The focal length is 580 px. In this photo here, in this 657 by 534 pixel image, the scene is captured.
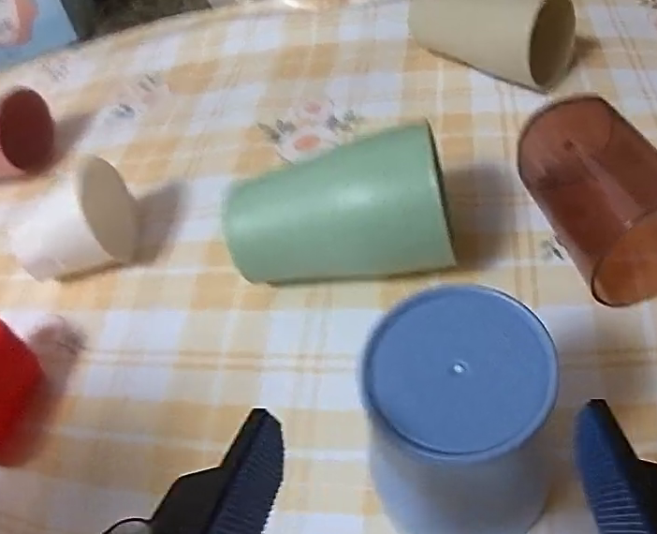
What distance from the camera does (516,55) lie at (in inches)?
13.12

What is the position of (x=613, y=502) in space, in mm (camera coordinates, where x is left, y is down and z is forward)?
(-47, 41, 84)

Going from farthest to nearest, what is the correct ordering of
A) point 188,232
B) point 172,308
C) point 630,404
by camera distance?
point 188,232 → point 172,308 → point 630,404

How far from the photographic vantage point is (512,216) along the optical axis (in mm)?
302

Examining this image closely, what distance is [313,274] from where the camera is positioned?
285 millimetres

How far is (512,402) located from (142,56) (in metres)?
0.50

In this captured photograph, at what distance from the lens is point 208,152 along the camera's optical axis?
39.3cm

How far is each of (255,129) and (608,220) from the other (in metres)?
0.26

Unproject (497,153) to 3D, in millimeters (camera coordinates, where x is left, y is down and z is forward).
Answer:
(-101, -69, 334)

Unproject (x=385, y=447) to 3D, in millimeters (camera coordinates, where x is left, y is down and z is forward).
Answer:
(-14, 47, 147)

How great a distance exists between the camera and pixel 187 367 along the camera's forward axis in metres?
0.29

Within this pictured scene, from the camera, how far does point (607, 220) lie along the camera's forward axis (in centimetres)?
22.0

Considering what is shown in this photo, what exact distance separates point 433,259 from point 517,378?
0.12 metres

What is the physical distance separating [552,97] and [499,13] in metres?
0.07

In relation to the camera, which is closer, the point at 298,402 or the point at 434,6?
the point at 298,402

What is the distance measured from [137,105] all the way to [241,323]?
0.853 ft

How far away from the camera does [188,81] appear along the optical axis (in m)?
0.46

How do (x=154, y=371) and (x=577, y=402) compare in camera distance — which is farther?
(x=154, y=371)

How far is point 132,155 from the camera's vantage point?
0.41m

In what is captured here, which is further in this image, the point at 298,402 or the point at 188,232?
the point at 188,232

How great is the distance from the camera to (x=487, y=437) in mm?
133

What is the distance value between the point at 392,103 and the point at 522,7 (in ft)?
0.36

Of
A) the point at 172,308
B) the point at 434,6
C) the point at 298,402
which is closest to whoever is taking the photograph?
the point at 298,402
